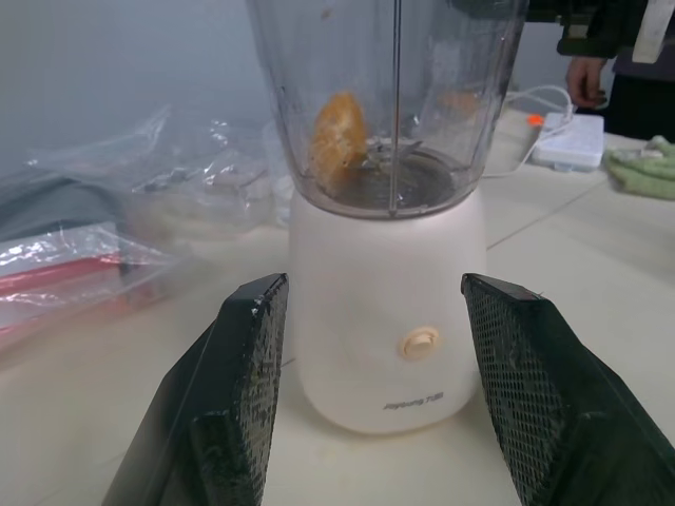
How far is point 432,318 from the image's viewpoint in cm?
22.3

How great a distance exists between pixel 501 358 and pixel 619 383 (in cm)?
2.1

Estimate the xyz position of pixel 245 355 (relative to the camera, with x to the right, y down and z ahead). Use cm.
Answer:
(-1.4, 1.6, 6.5)

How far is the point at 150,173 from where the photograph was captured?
19.06 inches

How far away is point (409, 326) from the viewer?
22.4cm

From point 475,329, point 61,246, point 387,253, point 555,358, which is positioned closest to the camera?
point 555,358

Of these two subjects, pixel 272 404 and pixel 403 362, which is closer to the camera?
pixel 272 404

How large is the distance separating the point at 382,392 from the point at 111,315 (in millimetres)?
262

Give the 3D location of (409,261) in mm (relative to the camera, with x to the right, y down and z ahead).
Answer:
(39, 5, 211)

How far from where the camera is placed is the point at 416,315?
221 millimetres

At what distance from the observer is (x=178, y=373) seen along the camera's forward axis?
0.216ft

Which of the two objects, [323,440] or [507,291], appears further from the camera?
[323,440]

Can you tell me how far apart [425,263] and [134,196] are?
380mm

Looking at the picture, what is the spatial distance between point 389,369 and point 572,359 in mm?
183

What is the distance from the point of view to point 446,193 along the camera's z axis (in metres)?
0.204

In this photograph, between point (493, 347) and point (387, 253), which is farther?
point (387, 253)

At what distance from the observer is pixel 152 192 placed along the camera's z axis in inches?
18.62

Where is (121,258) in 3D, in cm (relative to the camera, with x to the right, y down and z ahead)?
(-19.9, 0.7, 38.7)

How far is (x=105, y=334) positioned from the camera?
0.370 metres

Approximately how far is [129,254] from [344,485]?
286 mm

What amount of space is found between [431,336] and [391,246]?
5.8cm

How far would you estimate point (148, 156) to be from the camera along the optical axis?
1.607ft

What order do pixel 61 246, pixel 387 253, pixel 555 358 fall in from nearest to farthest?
pixel 555 358 → pixel 387 253 → pixel 61 246
